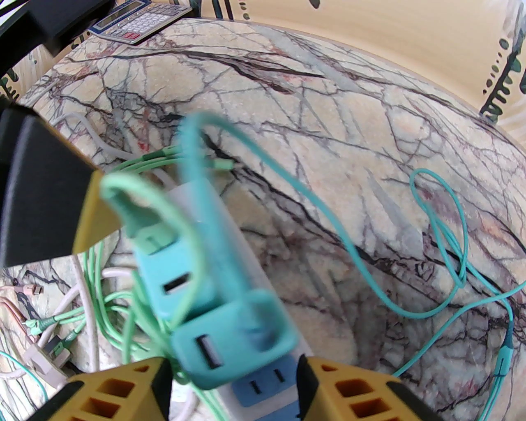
Input: Would you say the white power strip is left or right of the gripper? Return JSON.
Output: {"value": "right"}
Input: Vertical misalignment, gripper frame, to the white power strip: how much and which way? Measure in centimeters. Return JSON. Positive means down.
Output: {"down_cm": 3.5}
